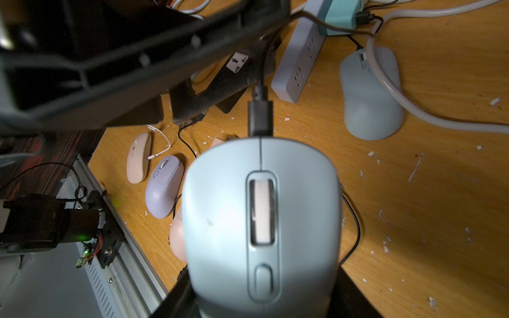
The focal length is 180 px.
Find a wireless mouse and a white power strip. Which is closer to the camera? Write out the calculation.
Wireless mouse: at (373, 111), depth: about 19.2 cm
White power strip: at (306, 41), depth: about 24.3 cm
Comparison: 19.2 < 24.3
Closer: wireless mouse
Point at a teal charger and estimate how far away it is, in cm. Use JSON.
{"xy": [338, 11], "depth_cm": 22.8}
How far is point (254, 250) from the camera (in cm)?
5.7
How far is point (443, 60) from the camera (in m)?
0.196
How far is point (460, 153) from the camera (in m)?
0.171
